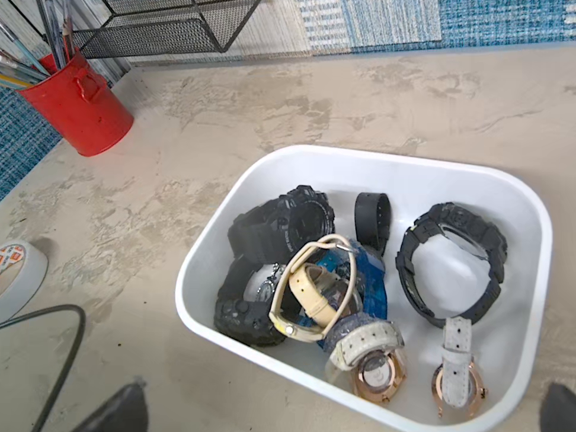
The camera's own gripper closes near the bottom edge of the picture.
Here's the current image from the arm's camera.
Need the left-right offset of the white storage box at pixel (398, 169) wrt the fingertips.
Right 4.0 cm

How far must you still advance to be level with the white storage box at pixel (398, 169)?
~22.5 cm

